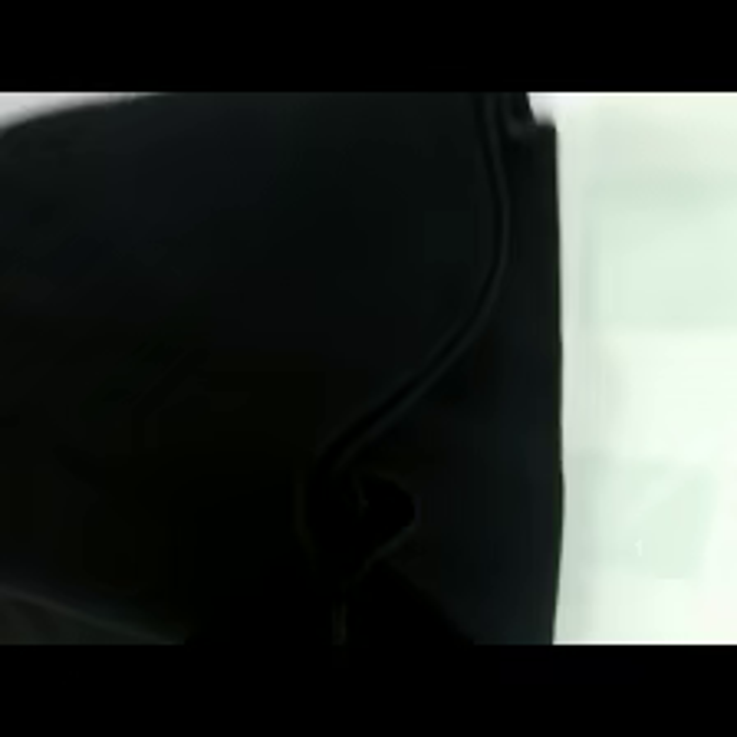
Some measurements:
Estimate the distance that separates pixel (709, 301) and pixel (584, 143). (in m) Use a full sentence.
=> Measured point to point, pixel (709, 301) and pixel (584, 143) are 0.052m apart.
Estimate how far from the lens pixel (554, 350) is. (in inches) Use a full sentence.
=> The depth of pixel (554, 350) is 8.6in.
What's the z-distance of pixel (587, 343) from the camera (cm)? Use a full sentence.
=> Along the camera's viewing axis, pixel (587, 343) is 21.3cm out.
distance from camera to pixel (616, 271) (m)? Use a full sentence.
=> The distance from the camera to pixel (616, 271) is 0.201m.
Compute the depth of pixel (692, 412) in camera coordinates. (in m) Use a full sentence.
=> The camera is separated from pixel (692, 412) by 0.209m.
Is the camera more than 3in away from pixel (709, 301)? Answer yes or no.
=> yes
